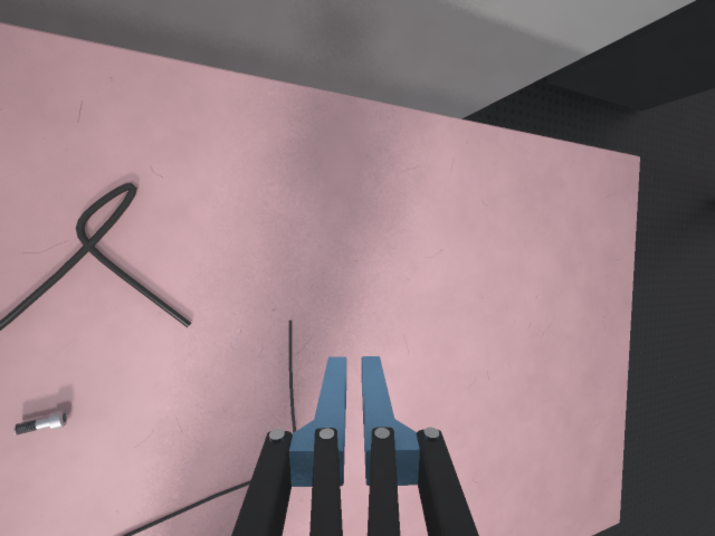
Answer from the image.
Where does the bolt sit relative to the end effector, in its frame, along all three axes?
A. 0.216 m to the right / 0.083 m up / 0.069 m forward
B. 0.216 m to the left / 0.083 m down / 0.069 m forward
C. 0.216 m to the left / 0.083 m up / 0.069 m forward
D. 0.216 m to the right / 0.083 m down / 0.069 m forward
B
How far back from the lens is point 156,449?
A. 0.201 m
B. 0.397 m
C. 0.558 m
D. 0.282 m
D
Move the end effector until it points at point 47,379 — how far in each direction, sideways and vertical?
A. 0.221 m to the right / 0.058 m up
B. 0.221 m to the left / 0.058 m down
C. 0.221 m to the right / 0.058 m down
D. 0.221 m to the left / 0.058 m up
B
